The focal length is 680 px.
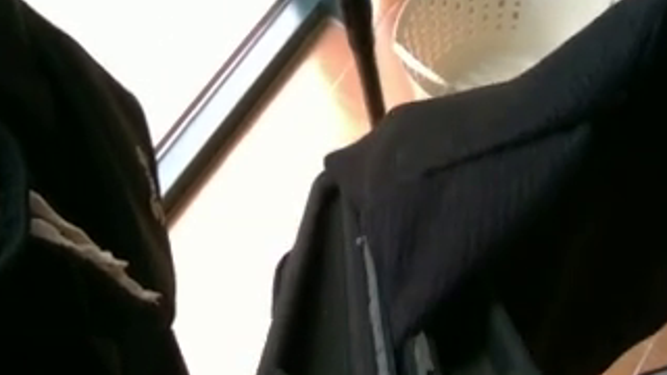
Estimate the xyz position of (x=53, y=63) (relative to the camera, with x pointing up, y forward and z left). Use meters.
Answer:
(0.096, 0.523, 0.217)

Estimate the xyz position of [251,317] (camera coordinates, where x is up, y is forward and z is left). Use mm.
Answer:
(-266, 1374, 167)

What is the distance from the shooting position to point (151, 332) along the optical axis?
0.529 metres

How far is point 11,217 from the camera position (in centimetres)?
36.2

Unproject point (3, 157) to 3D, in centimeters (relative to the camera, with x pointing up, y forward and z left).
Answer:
(1.7, 37.1, 18.2)

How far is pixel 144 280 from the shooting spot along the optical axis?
1.830 ft

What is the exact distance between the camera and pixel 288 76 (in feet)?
5.303

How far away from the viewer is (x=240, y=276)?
1.421 meters

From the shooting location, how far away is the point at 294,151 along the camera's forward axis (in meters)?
1.529

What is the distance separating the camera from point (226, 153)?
5.091 feet

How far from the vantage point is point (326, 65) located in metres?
1.617

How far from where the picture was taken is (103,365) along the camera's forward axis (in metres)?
0.421
